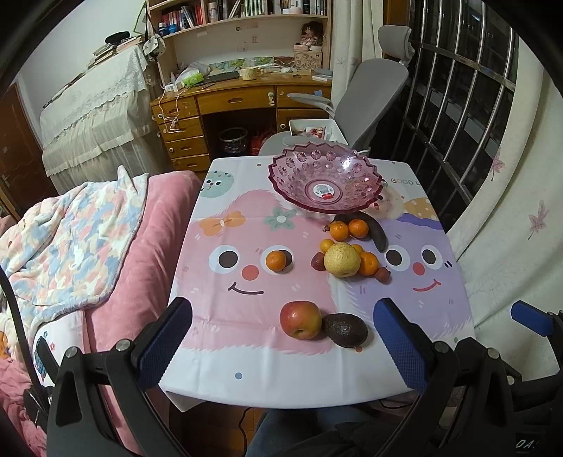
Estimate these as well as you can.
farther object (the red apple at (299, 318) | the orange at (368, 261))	The orange
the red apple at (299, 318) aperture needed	2.6 inches
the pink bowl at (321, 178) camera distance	22.9 inches
